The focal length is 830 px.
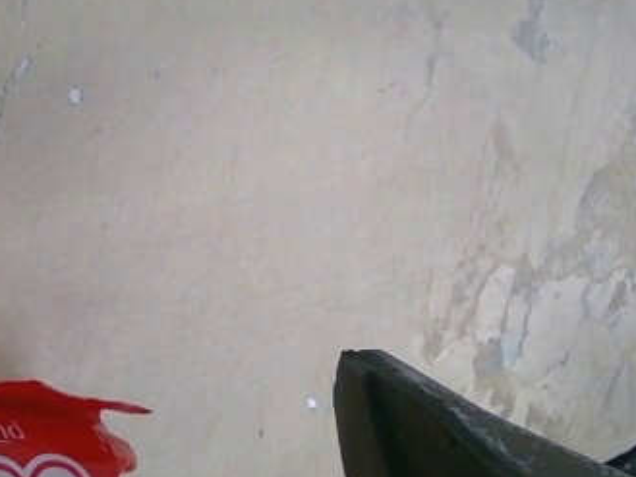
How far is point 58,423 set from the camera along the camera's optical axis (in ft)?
0.699

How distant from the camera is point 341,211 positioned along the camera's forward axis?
1.200ft

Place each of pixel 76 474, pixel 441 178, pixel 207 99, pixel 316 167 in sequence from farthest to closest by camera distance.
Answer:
pixel 441 178, pixel 316 167, pixel 207 99, pixel 76 474

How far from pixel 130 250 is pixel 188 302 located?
0.033 meters

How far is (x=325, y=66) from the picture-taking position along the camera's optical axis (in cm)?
35.6

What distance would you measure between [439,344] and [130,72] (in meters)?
0.208

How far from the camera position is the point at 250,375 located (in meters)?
0.334

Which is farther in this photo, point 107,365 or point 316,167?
point 316,167

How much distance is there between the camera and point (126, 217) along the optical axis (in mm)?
289

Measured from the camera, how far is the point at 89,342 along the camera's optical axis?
281 mm

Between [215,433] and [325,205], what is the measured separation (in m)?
0.106

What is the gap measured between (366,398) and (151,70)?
0.621 feet

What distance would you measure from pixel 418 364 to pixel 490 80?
0.145m

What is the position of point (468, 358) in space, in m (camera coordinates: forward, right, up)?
(0.434, 0.071, -0.059)

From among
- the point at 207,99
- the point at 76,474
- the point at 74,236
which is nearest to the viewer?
the point at 76,474

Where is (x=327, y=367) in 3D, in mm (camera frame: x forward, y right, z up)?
(363, 2, -55)

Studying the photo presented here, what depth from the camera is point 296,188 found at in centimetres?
34.7

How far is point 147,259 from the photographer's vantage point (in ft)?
0.971

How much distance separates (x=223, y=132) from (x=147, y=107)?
0.036m

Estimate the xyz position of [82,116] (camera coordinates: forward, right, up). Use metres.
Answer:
(0.275, -0.081, 0.042)

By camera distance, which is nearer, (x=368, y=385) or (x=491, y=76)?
(x=368, y=385)

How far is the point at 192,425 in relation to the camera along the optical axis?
0.314m

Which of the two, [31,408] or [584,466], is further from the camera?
[31,408]
